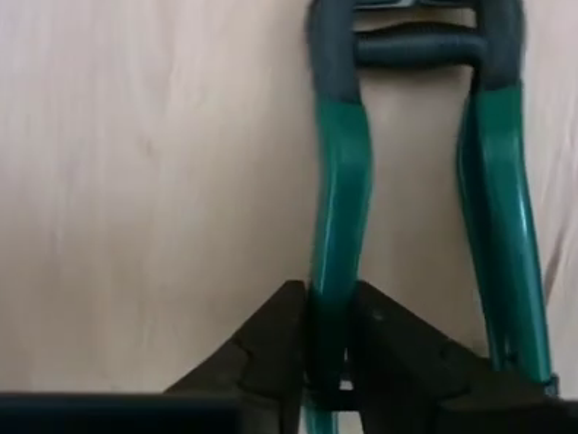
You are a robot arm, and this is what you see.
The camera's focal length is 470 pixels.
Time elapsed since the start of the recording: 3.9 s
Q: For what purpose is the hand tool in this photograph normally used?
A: It is normally used for cutting plant stems and small branches.
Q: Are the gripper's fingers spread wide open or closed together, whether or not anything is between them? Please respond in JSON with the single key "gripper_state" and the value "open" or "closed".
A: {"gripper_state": "closed"}
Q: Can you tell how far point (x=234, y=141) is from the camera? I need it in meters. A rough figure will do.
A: 0.11 meters
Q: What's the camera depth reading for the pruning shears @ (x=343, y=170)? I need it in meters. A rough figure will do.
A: 0.10 meters
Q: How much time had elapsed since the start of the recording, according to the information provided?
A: The elapsed time since the start of the recording was 3.9 s.
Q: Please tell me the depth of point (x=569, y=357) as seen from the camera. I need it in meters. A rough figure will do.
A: 0.12 meters
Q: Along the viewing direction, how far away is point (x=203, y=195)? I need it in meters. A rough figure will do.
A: 0.11 meters
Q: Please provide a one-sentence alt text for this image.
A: A pair of shears with green handles lies on a pale wooden surface, with a dark gripper at the bottom of the view.
